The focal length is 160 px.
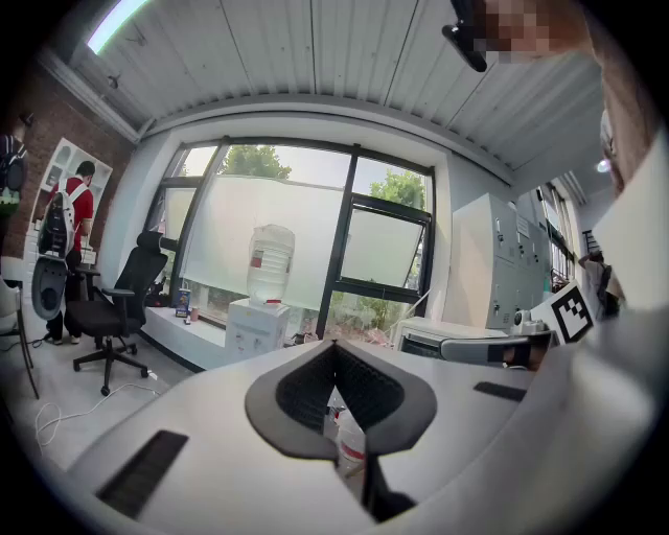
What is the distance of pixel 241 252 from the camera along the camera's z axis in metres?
1.44

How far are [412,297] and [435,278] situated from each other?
0.910 ft

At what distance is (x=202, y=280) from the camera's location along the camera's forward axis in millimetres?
1404

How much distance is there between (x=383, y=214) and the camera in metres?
1.51

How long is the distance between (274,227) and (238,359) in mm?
818

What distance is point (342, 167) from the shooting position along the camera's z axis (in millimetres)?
1555

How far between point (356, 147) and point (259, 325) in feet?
6.23

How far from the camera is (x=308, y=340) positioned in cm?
110.8

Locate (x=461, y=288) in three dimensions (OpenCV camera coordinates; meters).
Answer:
(0.933, 0.172, 0.956)

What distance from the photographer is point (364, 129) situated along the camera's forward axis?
4.161 feet

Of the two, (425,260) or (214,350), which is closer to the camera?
(214,350)

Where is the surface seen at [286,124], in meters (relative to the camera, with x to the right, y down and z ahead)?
(-0.489, -1.503, 1.323)

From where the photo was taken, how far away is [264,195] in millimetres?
1493

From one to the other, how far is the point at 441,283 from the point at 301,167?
5.900 ft

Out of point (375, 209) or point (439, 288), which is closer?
point (439, 288)

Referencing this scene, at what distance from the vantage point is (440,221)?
1.34 metres

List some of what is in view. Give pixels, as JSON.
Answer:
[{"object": "clear bottle", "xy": [271, 261]}, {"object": "window", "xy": [314, 235]}, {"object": "white box-shaped water dispenser", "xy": [256, 326]}]
